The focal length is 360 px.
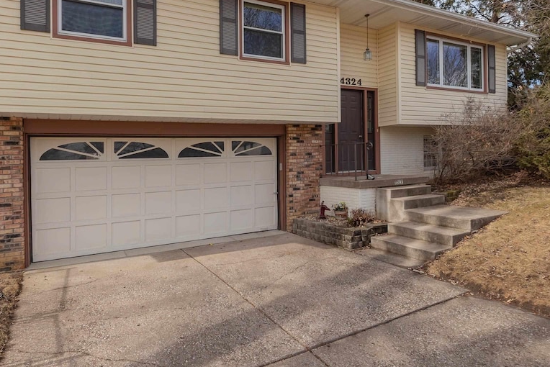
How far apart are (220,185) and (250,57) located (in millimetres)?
2695

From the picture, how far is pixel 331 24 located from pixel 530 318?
656 cm

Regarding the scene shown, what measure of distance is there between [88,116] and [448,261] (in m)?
6.09

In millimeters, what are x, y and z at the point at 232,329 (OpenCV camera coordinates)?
(-444, 1491, 3666)

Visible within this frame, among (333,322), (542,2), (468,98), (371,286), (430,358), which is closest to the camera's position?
(430,358)

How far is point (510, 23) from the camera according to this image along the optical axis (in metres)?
10.8

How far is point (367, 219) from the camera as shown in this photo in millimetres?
7349

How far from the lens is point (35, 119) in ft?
18.6

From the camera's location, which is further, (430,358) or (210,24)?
(210,24)

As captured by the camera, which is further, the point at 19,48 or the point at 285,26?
the point at 285,26

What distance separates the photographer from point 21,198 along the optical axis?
5.50 metres

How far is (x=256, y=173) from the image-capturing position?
26.5ft

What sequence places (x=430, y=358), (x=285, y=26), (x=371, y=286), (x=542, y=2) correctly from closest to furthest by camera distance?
(x=430, y=358)
(x=371, y=286)
(x=542, y=2)
(x=285, y=26)

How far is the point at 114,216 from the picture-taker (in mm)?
6525

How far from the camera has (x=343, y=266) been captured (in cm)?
573

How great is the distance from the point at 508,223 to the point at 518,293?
85.2 inches

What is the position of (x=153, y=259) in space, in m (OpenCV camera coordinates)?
(-2.12, 1.32, 6.14)

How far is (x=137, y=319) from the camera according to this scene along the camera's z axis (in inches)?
153

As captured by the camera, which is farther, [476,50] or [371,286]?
[476,50]

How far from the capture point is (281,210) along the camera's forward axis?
8242mm

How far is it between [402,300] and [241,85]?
4.62m

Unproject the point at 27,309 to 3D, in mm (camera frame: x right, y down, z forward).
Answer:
(-2920, 1481, 4077)

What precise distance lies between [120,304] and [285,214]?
4481 mm
